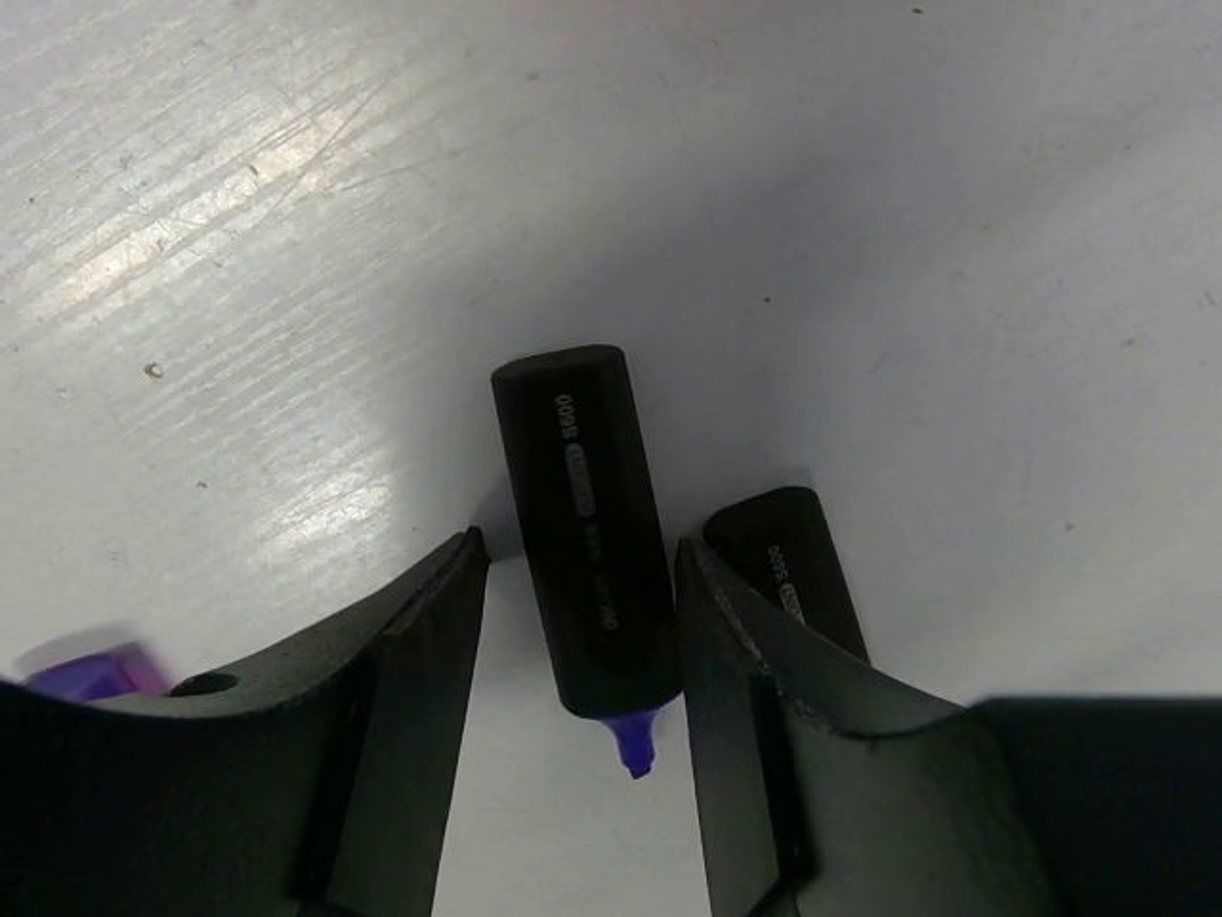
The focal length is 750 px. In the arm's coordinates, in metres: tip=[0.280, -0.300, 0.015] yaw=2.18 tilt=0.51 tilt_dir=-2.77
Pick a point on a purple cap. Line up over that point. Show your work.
Purple cap: pixel (634, 730)
Where the gripper would land: (578, 552)
Error right in the image ≈ 0.010 m
Error up in the image ≈ -0.035 m
Image right, in the arm's axes = (cos(yaw), sin(yaw)) = (cos(2.18), sin(2.18)) = (-0.572, 0.820)
Image up, in the arm's axes = (-sin(yaw), cos(yaw)) = (-0.820, -0.572)
Move = error right * image right + error up * image up = 0.010 * (-0.572, 0.820) + (-0.035) * (-0.820, -0.572) = (0.023, 0.028) m
Target = tip + move = (0.280, -0.300) + (0.023, 0.028) = (0.303, -0.272) m
Distance to move = sqrt(0.023^2 + 0.028^2) = 0.036 m
Already lined up (within 0.02 m)? 0.036 >= 0.02, so no
